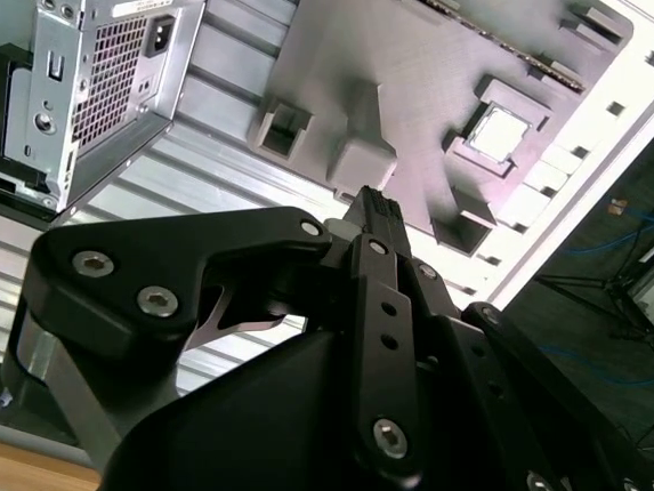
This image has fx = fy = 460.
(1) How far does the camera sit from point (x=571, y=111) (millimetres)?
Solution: 337 mm
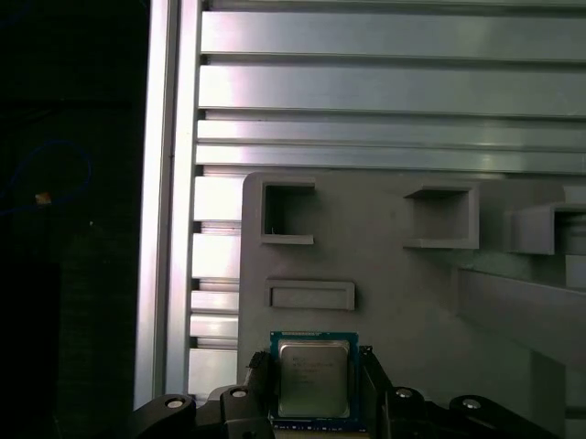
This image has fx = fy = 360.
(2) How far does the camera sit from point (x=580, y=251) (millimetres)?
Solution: 211 mm
